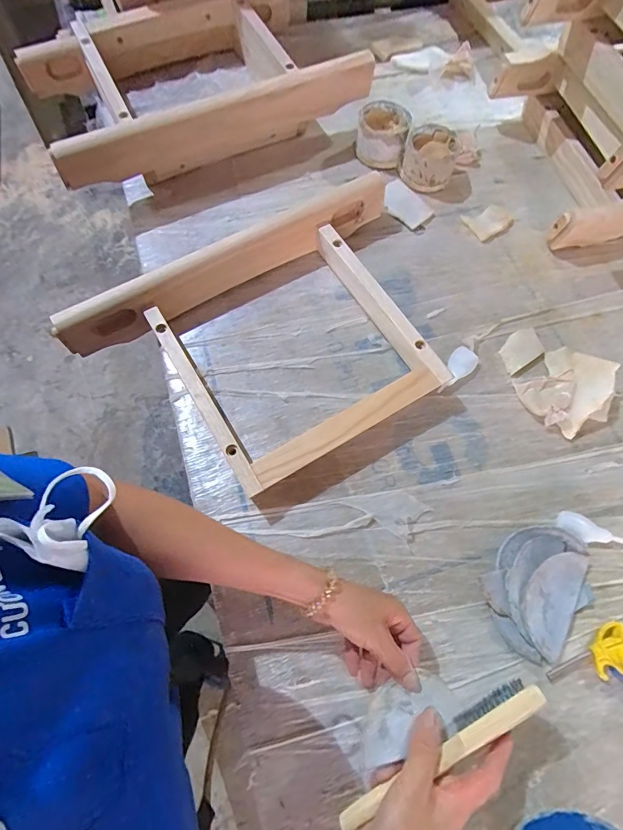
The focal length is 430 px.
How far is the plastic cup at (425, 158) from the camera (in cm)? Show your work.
Endpoints: (429, 123), (429, 193)
Real size: about 11.4 cm
Size in pixels = 193 - 123 = 70 px
Depth = focal length * real size / size in pixels = 430 * 11.4 / 70 = 70.0 cm
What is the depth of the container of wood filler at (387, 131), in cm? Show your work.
Endpoints: (383, 100), (383, 170)
Real size: about 11.8 cm
Size in pixels = 170 - 100 = 70 px
Depth = focal length * real size / size in pixels = 430 * 11.8 / 70 = 72.5 cm
